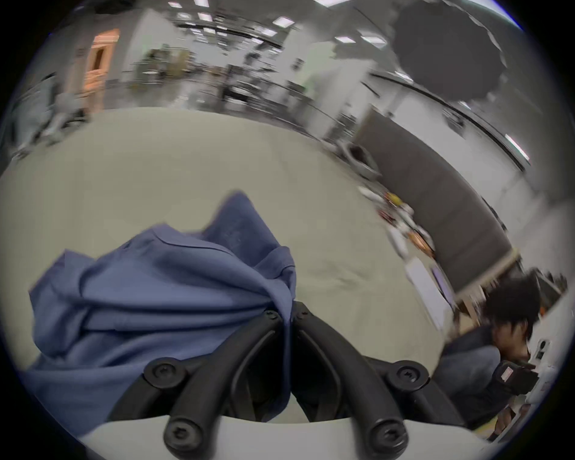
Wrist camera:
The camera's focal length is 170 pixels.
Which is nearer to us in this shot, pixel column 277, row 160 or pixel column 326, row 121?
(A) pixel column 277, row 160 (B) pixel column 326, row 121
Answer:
(A)
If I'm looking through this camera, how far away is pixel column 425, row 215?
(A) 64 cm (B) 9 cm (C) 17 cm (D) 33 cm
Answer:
(A)
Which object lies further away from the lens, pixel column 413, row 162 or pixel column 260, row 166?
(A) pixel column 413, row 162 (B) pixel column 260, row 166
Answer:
(A)
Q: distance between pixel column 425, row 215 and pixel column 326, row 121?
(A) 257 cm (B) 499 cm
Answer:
(A)
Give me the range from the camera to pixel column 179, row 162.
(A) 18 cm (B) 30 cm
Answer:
(B)
